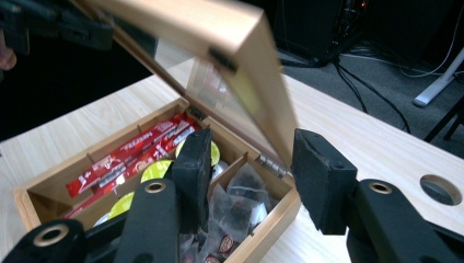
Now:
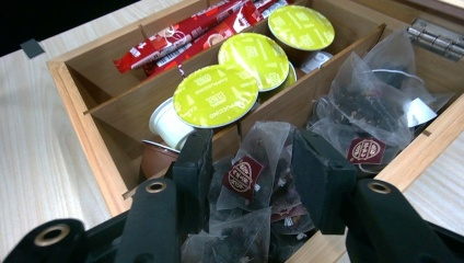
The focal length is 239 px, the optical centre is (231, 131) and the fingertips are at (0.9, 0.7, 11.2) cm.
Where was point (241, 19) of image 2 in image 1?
[159, 149]
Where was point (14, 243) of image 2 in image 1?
out of view
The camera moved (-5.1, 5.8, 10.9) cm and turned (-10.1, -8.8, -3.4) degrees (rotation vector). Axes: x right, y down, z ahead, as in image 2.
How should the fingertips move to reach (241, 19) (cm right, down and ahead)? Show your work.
Match in image 1: (159, 149)
Lens distortion: small
Without the rotation = (159, 149) rotated by (10.1, 8.8, 3.4) degrees = (198, 104)
Shift in y = 104 − 19 = 85 px
Pixels from centre = 104 − 131 = -27 px
Depth = (focal length × move down − pixels from centre × move ahead) / shift = (239 × 5.8 − (-27) × 10.9) / 85 = (1386.2 − (-294.3)) / 85 = 1680.5 / 85 = 19.8 cm
Right of the camera = (x − centre x) × depth / focal length = (241 − 231) × 19.8 / 239 = 0.8 cm
Down from the camera = (y − centre y) × depth / focal length = (19 − 131) × 19.8 / 239 = -9.3 cm
Offset = (right, down, depth) − fingertips = (0.8, -9.3, 19.8) − (0.9, 0.7, 11.2) = (-0.1, -10.0, 8.6) cm
Between the fingers? no
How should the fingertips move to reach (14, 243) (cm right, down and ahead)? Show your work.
Match in image 1: out of view, so can't triangulate
Depth ≈ 18.4 cm
Right of the camera = (x − centre x) × depth / focal length = (14 − 231) × 18.4 / 239 = -16.7 cm
Down from the camera = (y − centre y) × depth / focal length = (243 − 131) × 18.4 / 239 = 8.6 cm
Offset = (right, down, depth) − fingertips = (-16.7, 8.6, 18.4) − (0.9, 0.7, 11.2) = (-17.6, 7.9, 7.2) cm
Between the fingers? no
